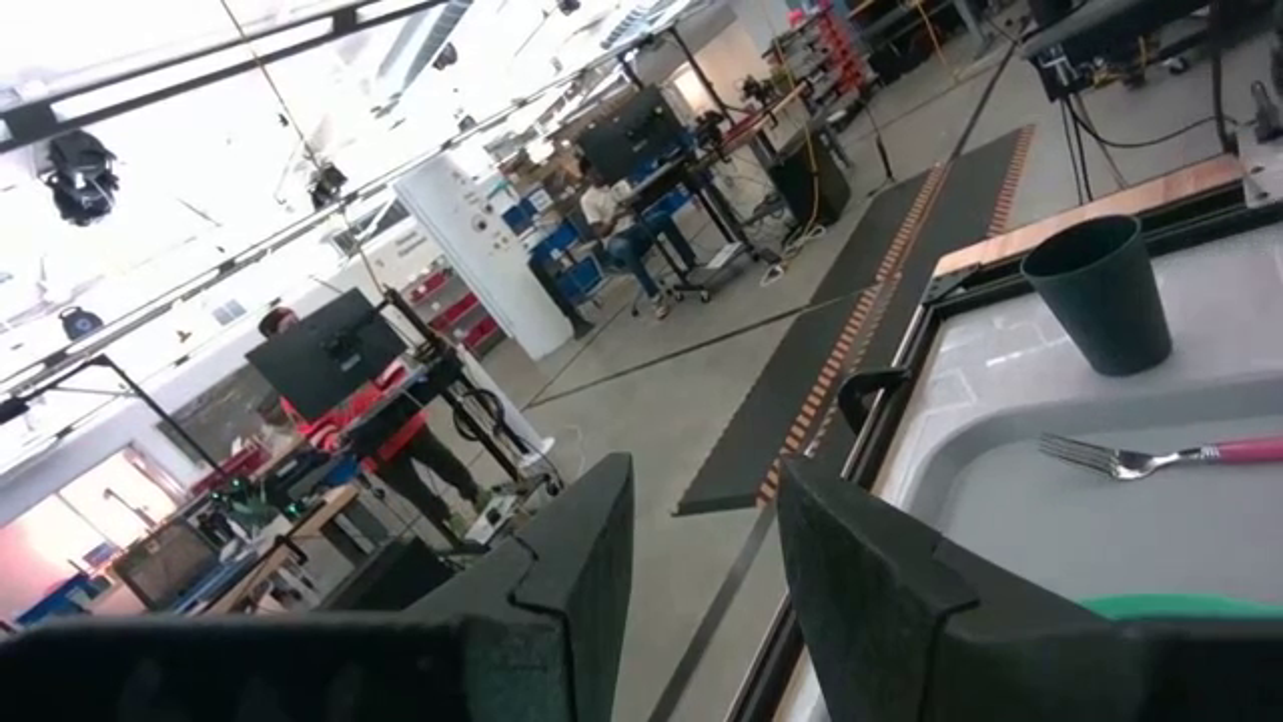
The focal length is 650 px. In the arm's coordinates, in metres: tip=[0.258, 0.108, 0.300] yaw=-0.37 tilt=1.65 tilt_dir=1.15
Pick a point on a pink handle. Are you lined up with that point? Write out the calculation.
Pink handle: at (1253, 450)
Going straight down, the gripper lands: below the picture
Gap right in the picture ≈ 0.241 m
Gap up in the picture ≈ 0.261 m
Picture right, in the arm's axes = (cos(yaw), sin(yaw)) = (cos(-0.37), sin(-0.37)) = (0.932, -0.362)
Picture up, in the arm's axes = (-sin(yaw), cos(yaw)) = (0.362, 0.932)
Move = gap right · picture right + gap up · picture up = 0.241 · (0.932, -0.362) + 0.261 · (0.362, 0.932) = (0.319, 0.156) m
New position = tip + move = (0.258, 0.108) + (0.319, 0.156) = (0.577, 0.264) m
Distance to move = √(0.319² + 0.156²) = 0.355 m
Lined up (within 0.02 m)? 0.355 ≥ 0.02, so no
